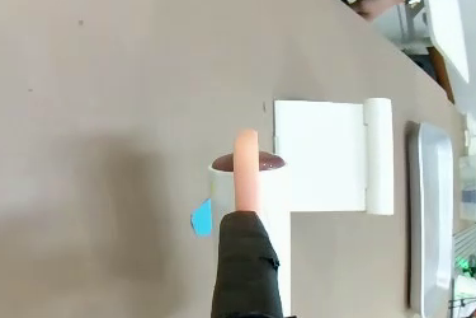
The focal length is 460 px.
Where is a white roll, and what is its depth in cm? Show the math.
Location: (376, 108)
Endpoints: (377, 98), (380, 214)
Apparent size = √((380 − 377)² + (214 − 98)²) = 116 px
Real size ≈ 10.7 cm
Depth = focal length × real size ÷ apparent size = 460 × 10.7 ÷ 116 = 42.4 cm
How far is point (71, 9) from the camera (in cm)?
25.1
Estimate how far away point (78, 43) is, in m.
0.256
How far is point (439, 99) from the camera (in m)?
1.012
